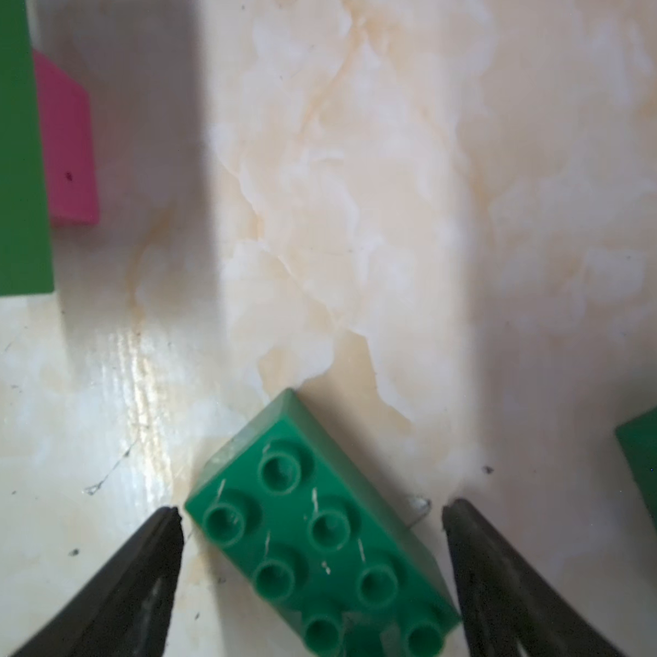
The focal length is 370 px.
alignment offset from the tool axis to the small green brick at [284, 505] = Left by 8mm and up by 16mm.
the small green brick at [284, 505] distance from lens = 83mm.
